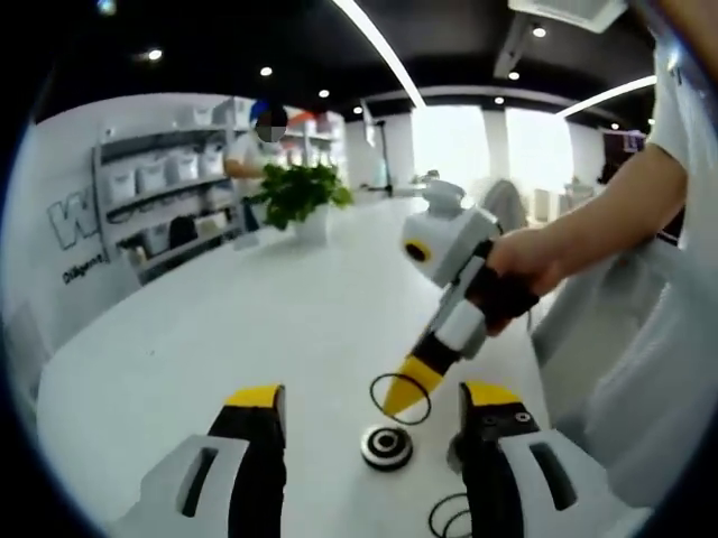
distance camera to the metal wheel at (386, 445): 0.5 feet
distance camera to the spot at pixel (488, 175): 13.5 feet
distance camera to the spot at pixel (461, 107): 12.3 feet
